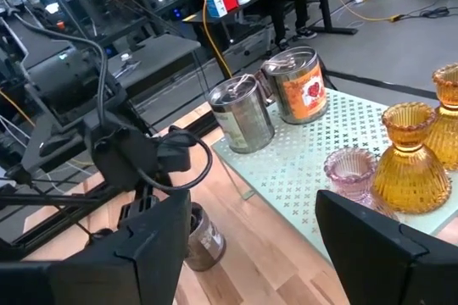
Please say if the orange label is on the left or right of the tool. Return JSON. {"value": "right"}
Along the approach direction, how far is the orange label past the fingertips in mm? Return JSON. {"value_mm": 294}
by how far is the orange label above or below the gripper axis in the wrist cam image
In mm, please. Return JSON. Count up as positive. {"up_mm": 3}
